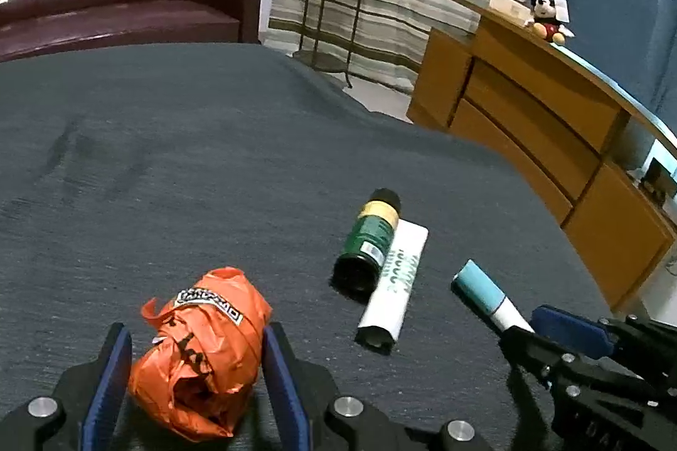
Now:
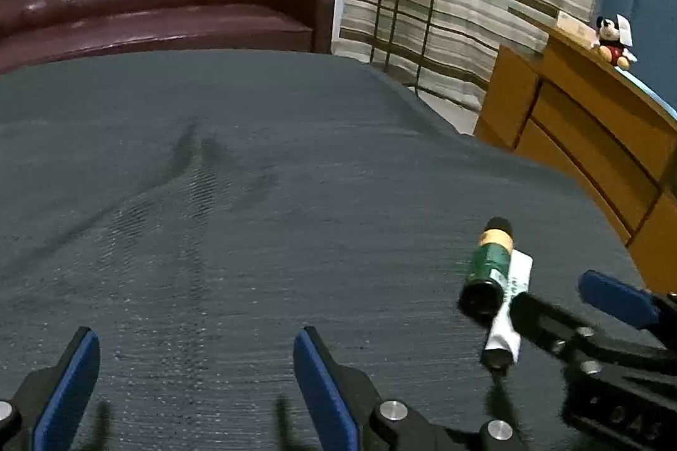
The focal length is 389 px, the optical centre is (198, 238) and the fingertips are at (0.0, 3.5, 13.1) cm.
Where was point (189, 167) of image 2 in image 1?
[60, 164]
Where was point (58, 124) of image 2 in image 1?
out of view
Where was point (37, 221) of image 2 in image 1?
out of view
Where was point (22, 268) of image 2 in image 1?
out of view
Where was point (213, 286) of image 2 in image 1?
[72, 275]
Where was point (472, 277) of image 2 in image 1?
[343, 252]
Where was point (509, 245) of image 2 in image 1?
[392, 217]
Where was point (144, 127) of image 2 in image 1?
[38, 127]
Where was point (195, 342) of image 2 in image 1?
[47, 329]
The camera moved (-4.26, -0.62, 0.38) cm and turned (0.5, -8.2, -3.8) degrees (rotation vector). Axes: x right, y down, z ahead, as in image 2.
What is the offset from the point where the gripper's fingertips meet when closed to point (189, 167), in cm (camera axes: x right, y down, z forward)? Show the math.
Match in image 1: (60, 164)
Lens distortion: too large to triangulate
Depth ≈ 24.9 cm
Right of the camera = (x - centre x) · depth / focal length = (189 - 198) · 24.9 / 389 = -0.6 cm
Down from the camera = (y - centre y) · depth / focal length = (167 - 238) · 24.9 / 389 = -4.5 cm
Offset = (right, down, depth) - fingertips = (-0.6, -4.5, 24.9) - (0.0, 3.5, 13.1) = (-0.6, -8.0, 11.8) cm
Between the fingers? no
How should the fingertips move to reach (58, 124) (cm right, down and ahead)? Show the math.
Match in image 1: out of view, so can't triangulate
Depth ≈ 30.2 cm
Right of the camera ≈ -11.8 cm
Down from the camera ≈ -9.6 cm
Offset = (right, down, depth) - fingertips = (-11.8, -9.6, 30.2) - (0.0, 3.5, 13.1) = (-11.8, -13.1, 17.1) cm
Between the fingers? no
